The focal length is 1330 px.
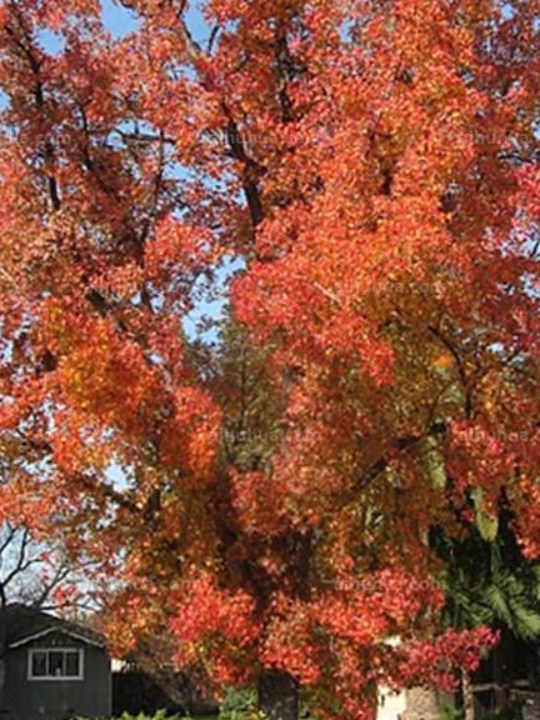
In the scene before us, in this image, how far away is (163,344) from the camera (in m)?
15.5

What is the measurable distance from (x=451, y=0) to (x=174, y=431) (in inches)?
229

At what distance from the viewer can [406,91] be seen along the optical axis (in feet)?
45.4

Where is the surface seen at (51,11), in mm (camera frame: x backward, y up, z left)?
(-15737, 4152, 2606)

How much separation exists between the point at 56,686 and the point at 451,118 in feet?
125

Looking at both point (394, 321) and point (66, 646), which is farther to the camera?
point (66, 646)

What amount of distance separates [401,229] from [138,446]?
15.0 feet

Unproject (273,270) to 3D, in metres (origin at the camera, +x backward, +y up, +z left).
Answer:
(-13.89, 0.93, -0.03)

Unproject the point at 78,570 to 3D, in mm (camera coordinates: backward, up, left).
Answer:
(-17655, -2730, 2492)

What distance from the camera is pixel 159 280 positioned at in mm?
16324

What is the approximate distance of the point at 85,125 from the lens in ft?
53.5

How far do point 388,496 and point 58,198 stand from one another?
17.9 feet

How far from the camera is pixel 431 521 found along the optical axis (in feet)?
53.7

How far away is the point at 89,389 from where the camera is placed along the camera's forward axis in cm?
1388

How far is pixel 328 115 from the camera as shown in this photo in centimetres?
1502

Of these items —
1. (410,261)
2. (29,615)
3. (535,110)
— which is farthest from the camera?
(29,615)

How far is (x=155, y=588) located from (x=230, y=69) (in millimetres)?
6523

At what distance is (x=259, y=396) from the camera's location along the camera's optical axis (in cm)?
1706

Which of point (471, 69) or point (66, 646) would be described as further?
point (66, 646)

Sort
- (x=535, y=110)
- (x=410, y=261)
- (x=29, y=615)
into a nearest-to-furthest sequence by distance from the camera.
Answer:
(x=410, y=261) → (x=535, y=110) → (x=29, y=615)

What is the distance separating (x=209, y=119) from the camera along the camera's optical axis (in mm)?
16042

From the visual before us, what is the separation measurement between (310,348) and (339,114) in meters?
2.65
